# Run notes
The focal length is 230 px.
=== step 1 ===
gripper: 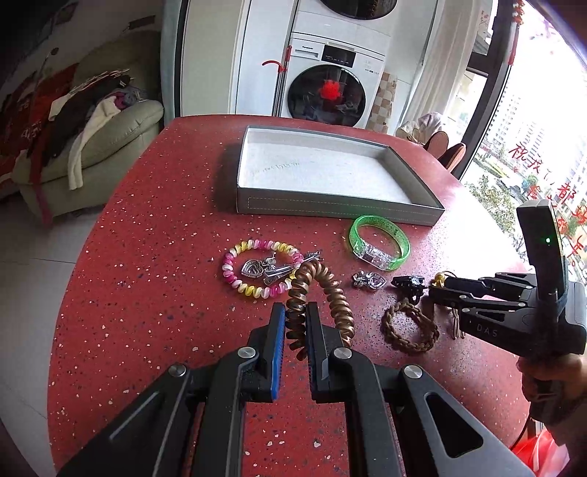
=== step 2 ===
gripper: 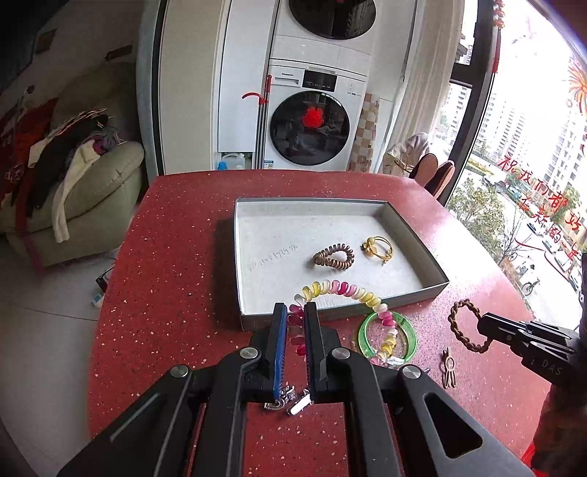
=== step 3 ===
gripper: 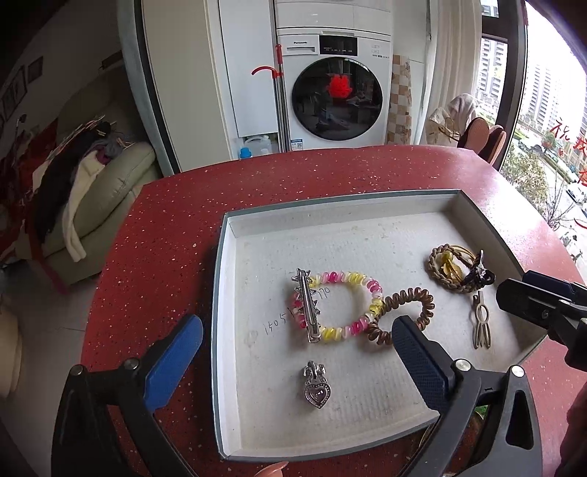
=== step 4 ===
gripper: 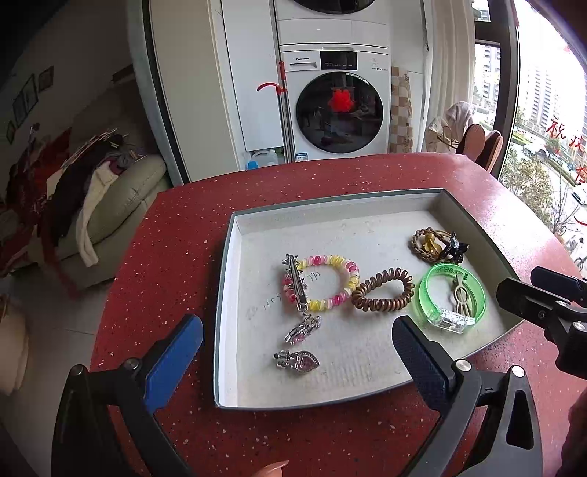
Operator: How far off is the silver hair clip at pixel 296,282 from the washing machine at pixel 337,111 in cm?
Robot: 116.8 cm
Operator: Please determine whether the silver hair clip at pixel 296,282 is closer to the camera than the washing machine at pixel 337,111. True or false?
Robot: true
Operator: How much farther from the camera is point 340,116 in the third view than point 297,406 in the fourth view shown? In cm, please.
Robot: 93.3 cm
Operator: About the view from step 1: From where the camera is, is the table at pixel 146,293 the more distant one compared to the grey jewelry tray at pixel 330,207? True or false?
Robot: false
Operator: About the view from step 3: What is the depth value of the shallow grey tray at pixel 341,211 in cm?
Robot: 23.4 cm
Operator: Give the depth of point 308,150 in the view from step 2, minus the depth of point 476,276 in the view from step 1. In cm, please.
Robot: 107.0 cm
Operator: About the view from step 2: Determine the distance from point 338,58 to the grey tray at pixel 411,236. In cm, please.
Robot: 119.6 cm
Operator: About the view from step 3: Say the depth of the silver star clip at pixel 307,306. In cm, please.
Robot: 16.4 cm
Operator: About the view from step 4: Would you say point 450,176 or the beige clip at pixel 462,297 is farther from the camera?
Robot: point 450,176
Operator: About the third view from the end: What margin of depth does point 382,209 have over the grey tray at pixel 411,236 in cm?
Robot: 6.3 cm
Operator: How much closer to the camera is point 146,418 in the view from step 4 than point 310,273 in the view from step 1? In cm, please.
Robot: 9.3 cm
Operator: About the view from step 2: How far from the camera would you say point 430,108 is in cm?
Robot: 94.4 cm
